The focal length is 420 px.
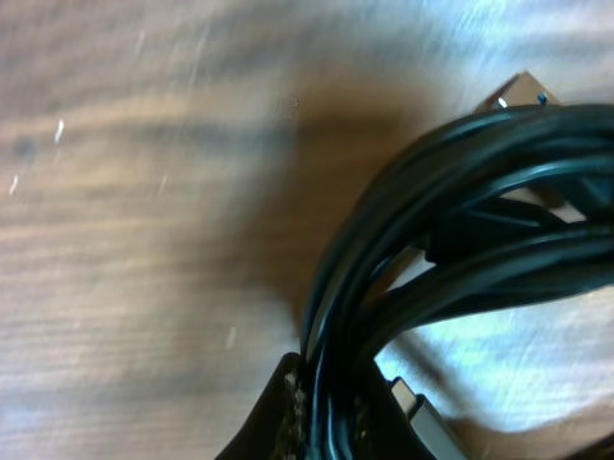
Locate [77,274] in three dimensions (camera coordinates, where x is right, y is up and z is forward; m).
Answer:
(-0.061, -0.012, 0.116)

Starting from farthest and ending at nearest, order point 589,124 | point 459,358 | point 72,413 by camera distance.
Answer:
point 72,413, point 459,358, point 589,124

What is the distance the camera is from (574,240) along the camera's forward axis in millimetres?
91

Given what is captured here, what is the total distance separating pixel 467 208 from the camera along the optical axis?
3.67 inches

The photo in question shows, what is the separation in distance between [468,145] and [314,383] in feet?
0.210

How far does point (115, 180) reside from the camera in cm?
10.5

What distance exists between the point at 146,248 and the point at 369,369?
64 mm

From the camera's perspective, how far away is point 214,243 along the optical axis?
0.351 ft

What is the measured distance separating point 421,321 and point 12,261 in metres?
0.110

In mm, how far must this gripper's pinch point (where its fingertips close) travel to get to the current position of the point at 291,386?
22

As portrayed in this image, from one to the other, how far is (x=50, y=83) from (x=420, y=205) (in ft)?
0.294

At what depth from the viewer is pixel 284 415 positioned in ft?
0.215

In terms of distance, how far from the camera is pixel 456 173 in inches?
3.48

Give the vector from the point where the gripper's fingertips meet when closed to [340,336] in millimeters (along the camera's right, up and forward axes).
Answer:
(2, 9, 3)

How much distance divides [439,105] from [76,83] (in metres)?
0.083

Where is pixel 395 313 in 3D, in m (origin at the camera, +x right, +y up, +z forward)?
(0.022, -0.020, 0.099)

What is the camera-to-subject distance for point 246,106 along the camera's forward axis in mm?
95

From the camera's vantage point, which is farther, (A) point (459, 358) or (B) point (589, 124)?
(A) point (459, 358)

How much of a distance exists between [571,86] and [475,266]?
44mm

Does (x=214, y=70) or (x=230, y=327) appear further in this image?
(x=230, y=327)

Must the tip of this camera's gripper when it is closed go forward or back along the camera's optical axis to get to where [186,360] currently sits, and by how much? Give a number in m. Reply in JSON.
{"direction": "forward", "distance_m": 0.025}

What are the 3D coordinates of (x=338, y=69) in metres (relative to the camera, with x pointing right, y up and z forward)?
(0.007, 0.035, 0.090)

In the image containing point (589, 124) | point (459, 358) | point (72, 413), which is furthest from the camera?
point (72, 413)

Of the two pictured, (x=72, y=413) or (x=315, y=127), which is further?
(x=72, y=413)

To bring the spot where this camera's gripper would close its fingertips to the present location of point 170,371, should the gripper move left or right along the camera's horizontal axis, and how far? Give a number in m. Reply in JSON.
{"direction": "left", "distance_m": 0.045}

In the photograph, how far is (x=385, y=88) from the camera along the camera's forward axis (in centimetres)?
8.9

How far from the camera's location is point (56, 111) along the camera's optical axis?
4.01 inches
